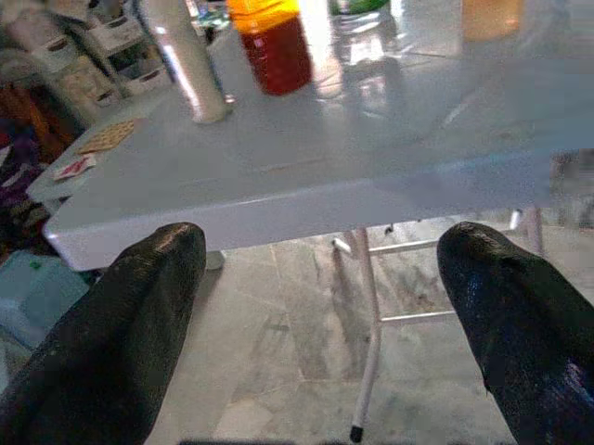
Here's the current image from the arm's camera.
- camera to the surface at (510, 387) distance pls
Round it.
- The depth is 0.07 meters.
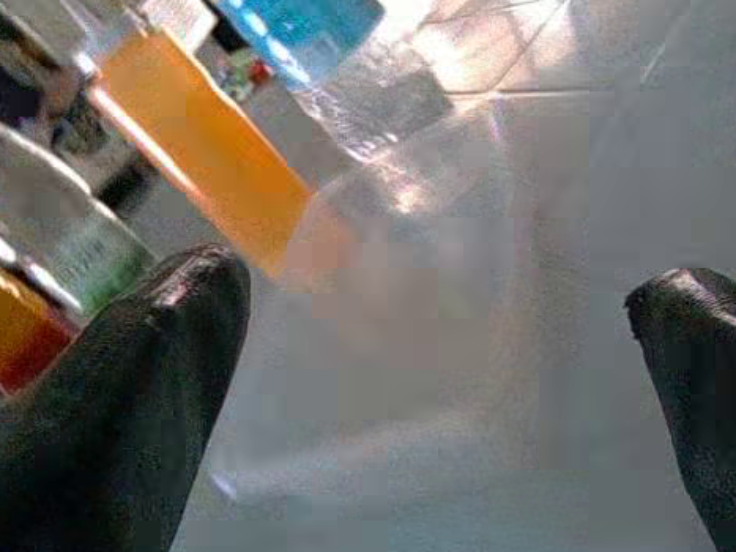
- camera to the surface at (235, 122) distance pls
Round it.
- The depth is 0.31 meters.
